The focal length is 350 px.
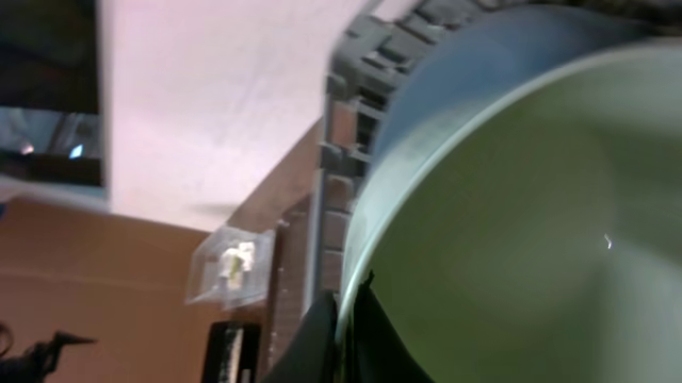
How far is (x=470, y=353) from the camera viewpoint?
0.136 m

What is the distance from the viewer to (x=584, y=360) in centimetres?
13.3

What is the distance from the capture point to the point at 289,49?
52.5 cm

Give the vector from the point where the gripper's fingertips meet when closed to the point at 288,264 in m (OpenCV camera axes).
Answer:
(-0.088, 0.098, 0.520)

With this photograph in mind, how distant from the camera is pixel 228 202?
3.482 feet

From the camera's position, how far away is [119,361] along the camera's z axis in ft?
3.406

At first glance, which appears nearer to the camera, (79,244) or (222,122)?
(222,122)

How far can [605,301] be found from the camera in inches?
5.22

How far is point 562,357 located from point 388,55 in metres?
0.353

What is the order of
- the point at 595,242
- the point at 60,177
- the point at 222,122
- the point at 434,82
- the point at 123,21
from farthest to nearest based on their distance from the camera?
the point at 60,177, the point at 222,122, the point at 123,21, the point at 434,82, the point at 595,242

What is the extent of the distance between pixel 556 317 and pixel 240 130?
2.207 feet

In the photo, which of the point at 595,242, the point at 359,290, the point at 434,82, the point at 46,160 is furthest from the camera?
the point at 46,160

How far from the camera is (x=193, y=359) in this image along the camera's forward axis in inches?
44.75

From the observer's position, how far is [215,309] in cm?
100.9

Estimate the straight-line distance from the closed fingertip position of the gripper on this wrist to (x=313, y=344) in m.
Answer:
0.033

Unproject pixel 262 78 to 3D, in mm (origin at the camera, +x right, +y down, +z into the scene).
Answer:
(-127, -189, 583)

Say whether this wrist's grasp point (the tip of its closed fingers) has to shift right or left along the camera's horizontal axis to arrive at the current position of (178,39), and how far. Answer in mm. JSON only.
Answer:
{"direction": "left", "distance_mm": 240}

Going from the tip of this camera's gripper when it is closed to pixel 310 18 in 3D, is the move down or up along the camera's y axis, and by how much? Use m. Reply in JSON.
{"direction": "up", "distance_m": 0.272}

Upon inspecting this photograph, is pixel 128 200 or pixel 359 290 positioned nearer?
pixel 359 290

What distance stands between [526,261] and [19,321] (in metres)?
1.320

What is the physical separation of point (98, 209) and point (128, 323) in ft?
1.287

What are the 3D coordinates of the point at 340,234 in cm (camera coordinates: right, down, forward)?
(0.2, 4.3, 33.6)

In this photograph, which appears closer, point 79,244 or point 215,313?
point 215,313

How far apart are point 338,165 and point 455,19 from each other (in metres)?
0.194

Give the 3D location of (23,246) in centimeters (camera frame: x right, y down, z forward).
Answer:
(-93.8, 16.9, 102.3)

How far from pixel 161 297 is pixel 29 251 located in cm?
39.8

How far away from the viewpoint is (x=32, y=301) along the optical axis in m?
0.992
